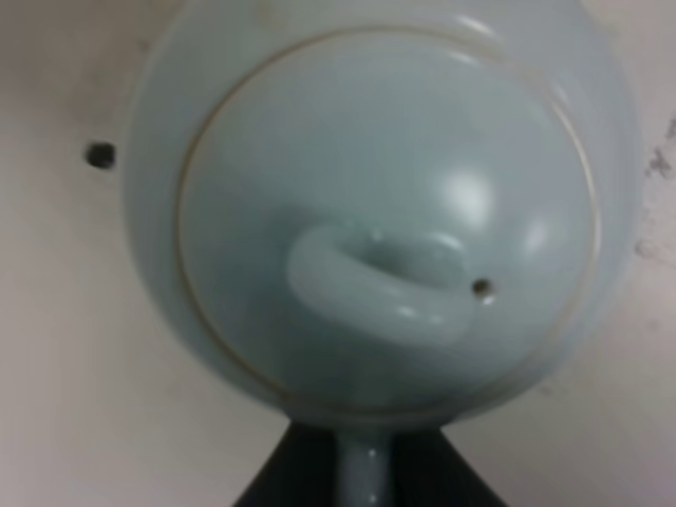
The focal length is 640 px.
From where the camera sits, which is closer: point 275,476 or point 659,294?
point 275,476

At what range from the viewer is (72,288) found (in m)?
0.244

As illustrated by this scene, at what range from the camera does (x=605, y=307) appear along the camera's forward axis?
215mm

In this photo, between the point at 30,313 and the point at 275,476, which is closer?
the point at 275,476

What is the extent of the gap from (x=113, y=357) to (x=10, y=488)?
3.37 inches

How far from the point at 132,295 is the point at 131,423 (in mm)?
56

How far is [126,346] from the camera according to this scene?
24.9 cm

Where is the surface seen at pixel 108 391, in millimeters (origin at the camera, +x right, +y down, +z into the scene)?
(-93, 53, 256)

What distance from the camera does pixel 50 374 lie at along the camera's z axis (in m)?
0.257

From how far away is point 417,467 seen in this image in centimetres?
9.2

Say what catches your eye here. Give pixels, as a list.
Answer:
- teapot (380, 202)

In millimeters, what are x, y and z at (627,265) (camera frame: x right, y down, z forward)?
(94, 2, 214)

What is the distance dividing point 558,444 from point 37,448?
0.209 m

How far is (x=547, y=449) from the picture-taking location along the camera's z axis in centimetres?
24.0

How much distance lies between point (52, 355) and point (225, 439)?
76 mm

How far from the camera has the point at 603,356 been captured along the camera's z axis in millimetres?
227

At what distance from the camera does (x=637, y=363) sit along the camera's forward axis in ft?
0.743
